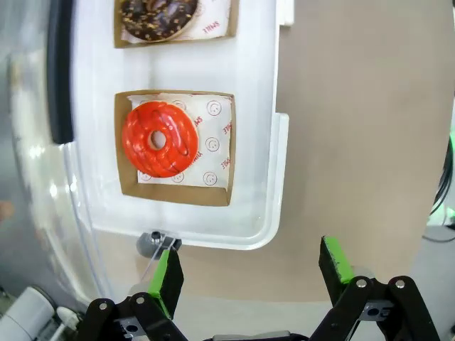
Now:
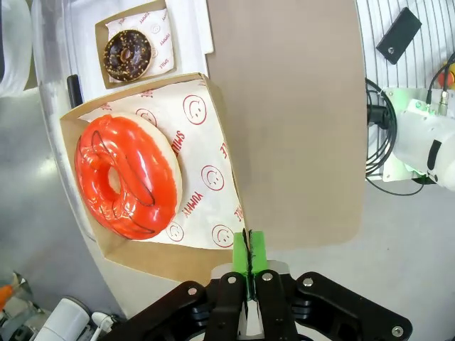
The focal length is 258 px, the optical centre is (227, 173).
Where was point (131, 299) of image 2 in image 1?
hidden
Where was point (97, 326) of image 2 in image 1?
[62, 321]
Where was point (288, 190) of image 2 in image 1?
[343, 233]
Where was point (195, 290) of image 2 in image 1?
on the gripper
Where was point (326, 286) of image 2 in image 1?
on the gripper
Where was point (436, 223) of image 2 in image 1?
[435, 264]
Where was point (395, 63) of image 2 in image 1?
out of view
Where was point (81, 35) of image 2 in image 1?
out of view
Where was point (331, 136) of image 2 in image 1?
[408, 172]
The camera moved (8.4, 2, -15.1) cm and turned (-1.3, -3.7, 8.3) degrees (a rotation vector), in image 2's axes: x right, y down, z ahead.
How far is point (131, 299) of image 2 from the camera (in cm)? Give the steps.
In image 1: hidden, so can't triangulate
Depth by eye ≈ 205.3 cm
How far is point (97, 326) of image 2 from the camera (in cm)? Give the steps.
In image 1: (62, 321)
Lens distortion: too large to triangulate
Depth by eye ≈ 232.2 cm
